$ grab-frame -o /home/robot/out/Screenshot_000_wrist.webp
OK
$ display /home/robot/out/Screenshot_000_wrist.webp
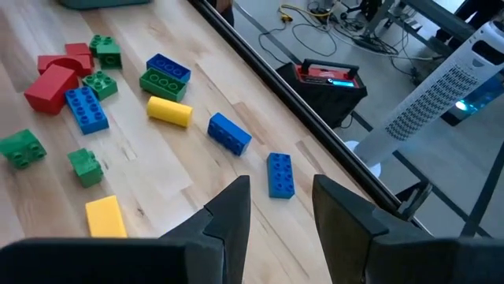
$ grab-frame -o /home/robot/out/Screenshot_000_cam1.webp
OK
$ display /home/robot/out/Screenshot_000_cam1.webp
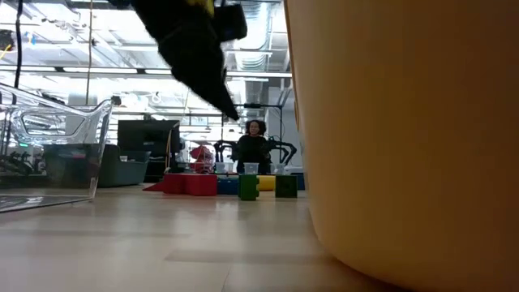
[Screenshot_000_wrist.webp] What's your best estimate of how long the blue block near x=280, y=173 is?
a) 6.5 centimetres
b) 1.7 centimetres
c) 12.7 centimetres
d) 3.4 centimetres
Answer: a)
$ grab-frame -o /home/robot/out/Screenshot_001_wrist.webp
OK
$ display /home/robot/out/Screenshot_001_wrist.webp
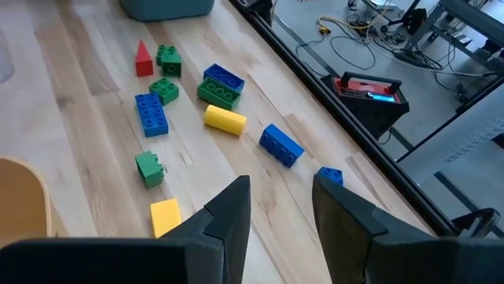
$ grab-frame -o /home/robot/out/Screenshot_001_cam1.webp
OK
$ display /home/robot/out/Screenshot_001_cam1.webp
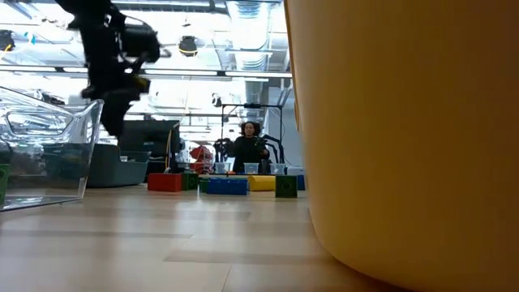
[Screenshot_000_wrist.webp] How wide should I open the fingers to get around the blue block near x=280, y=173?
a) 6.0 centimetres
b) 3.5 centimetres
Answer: b)
